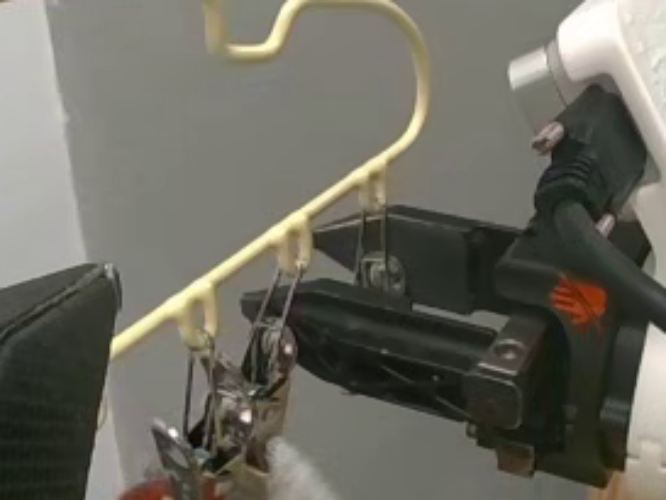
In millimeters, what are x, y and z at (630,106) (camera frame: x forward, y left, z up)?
(176, -56, 27)

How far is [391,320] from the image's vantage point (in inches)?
8.90

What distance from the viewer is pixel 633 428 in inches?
7.87

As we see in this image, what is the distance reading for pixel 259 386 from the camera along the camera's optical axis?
223 mm

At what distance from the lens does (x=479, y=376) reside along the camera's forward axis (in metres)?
0.200

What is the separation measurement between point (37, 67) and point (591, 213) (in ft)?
2.926

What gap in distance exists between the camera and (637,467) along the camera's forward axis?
0.662 ft

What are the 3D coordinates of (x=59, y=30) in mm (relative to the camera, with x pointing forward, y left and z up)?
(941, 270, 217)

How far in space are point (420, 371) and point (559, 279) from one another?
1.54 inches

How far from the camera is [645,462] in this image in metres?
0.200

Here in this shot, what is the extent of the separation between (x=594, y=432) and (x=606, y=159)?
0.224 ft

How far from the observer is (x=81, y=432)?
94 mm

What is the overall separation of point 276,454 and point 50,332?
0.458 feet

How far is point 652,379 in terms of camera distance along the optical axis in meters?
0.197

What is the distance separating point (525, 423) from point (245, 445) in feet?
0.208

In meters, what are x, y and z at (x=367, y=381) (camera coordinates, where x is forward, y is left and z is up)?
(0.232, -0.008, -0.032)

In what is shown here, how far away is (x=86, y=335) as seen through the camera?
0.096 metres
